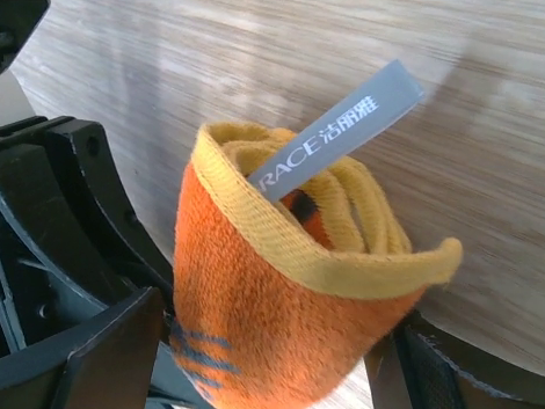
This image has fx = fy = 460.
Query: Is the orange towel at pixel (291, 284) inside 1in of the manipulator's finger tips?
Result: no
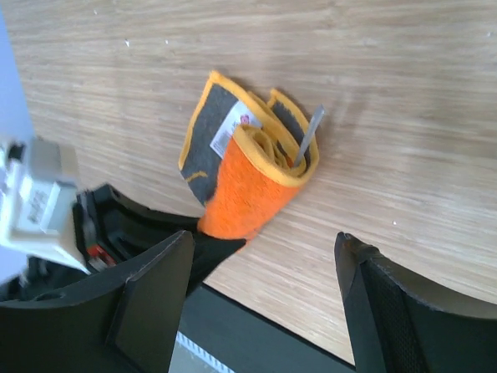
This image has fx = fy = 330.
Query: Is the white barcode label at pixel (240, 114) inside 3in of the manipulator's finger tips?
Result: no
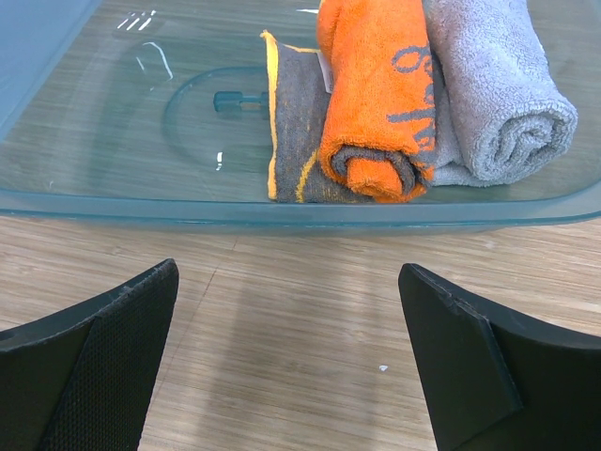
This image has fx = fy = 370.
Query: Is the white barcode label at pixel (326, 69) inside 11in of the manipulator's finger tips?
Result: yes
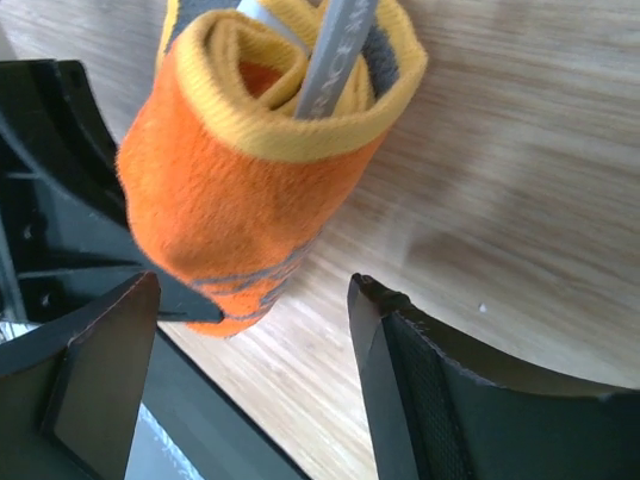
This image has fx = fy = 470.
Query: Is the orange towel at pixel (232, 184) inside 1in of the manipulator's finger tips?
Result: no
